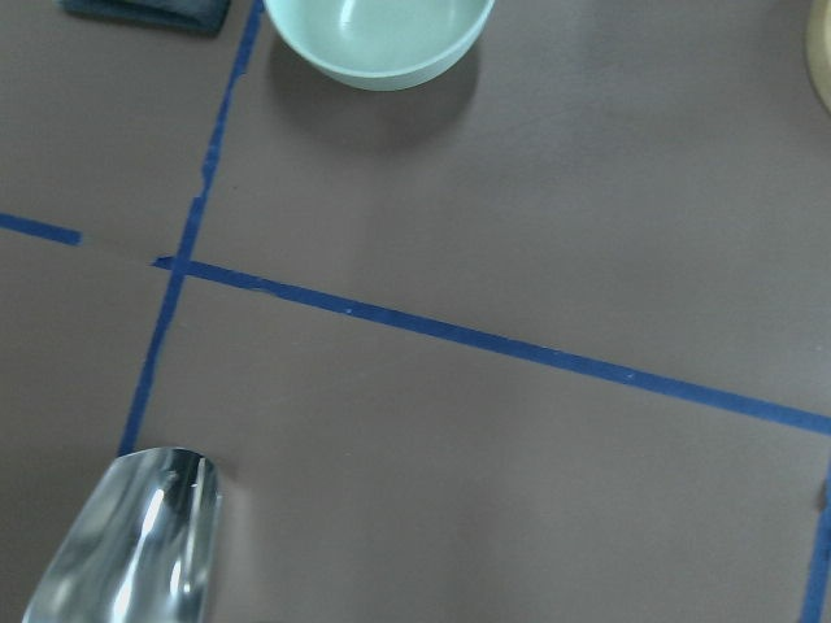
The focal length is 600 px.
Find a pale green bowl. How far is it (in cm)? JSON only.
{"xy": [377, 38], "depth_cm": 37.8}
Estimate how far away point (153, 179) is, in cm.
39.1
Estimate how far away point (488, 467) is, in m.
0.348
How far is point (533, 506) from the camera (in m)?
0.343
